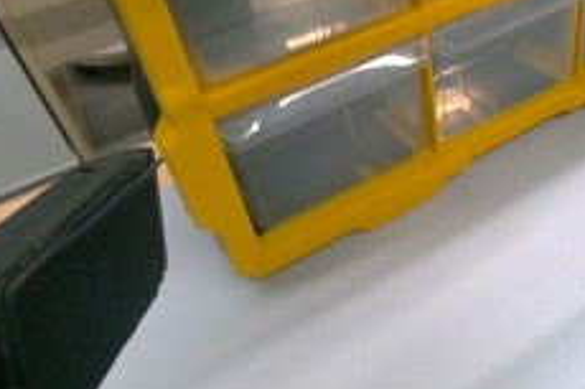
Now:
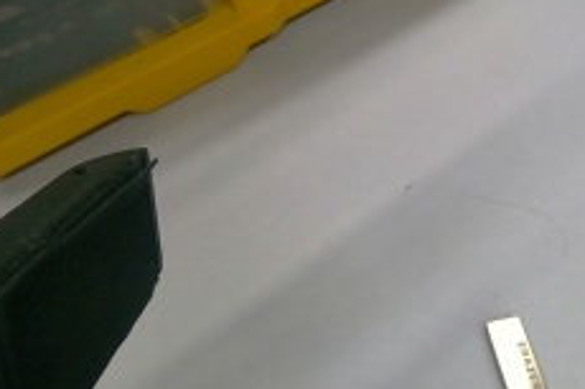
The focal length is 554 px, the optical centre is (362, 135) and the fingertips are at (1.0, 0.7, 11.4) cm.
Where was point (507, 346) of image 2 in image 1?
out of view
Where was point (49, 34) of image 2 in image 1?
[307, 172]
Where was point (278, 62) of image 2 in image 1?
[467, 192]
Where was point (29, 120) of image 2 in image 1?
[292, 233]
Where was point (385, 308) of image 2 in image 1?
out of view
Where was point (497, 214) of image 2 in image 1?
out of view
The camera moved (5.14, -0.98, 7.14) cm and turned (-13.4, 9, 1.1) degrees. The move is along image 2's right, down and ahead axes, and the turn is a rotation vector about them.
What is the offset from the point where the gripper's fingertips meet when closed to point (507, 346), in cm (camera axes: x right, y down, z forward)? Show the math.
In image 1: out of view, so can't triangulate
Depth ≈ 18.2 cm
Right of the camera = (x - centre x) × depth / focal length = (507 - 362) × 18.2 / 554 = 4.8 cm
Down from the camera = (y - centre y) × depth / focal length = (346 - 135) × 18.2 / 554 = 6.9 cm
Offset = (right, down, depth) - fingertips = (4.8, 6.9, 18.2) - (1.0, 0.7, 11.4) = (3.8, 6.2, 6.8) cm
Would closing now pinch that exact spot? no
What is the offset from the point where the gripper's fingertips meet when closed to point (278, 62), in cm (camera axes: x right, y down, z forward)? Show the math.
In image 1: (467, 192)
Lens distortion: small
Without the rotation = (467, 192) rotated by (13.4, -9, -1.1) degrees = (378, 61)
Disparity in x = 378 - 278 = 100 px
Pixels from centre = 378 - 362 = 16 px
Depth = (focal length × move right - pixels from centre × move ahead) / disparity = (554 × 5.14 - 16 × 7.14) / 100 = (2847.56 - 114.24) / 100 = 2733.32 / 100 = 27.3 cm
Right of the camera = (x - centre x) × depth / focal length = (278 - 362) × 27.3 / 554 = -4.1 cm
Down from the camera = (y - centre y) × depth / focal length = (62 - 135) × 27.3 / 554 = -3.6 cm
Offset = (right, down, depth) - fingertips = (-4.1, -3.6, 27.3) - (1.0, 0.7, 11.4) = (-5.1, -4.3, 15.9) cm
Would closing now pinch that exact spot? no
